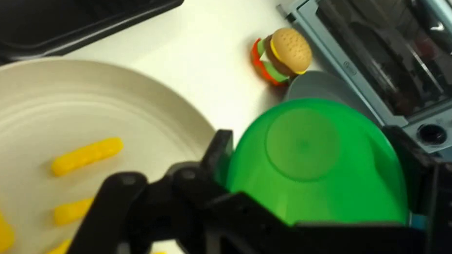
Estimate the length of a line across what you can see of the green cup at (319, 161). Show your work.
True size ≈ 6.6 cm
Edges: (230, 161), (398, 161)
Size in the image = 398 - 230 = 168 px
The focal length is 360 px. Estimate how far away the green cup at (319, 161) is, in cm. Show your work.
Distance from the camera = focal length × true size / size in the image = 360 × 6.6 / 168 = 14.1 cm
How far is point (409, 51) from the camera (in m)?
0.493
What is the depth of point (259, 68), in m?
0.457
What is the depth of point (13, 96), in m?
0.238
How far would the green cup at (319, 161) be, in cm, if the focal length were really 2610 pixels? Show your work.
Distance from the camera = focal length × true size / size in the image = 2610 × 6.6 / 168 = 102.5 cm
